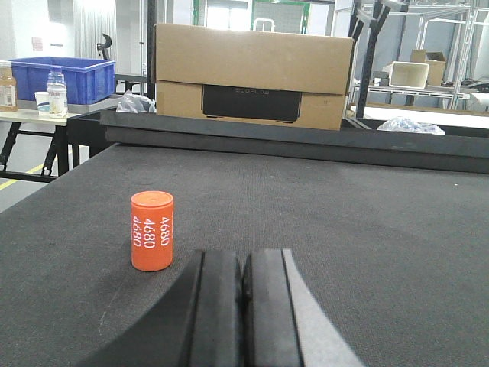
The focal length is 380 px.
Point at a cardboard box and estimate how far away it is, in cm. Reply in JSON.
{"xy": [252, 73], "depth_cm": 88.6}
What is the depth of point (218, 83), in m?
0.90
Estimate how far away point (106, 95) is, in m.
1.77
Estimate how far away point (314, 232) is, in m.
0.53
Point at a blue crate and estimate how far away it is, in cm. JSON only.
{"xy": [85, 82], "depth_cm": 148.9}
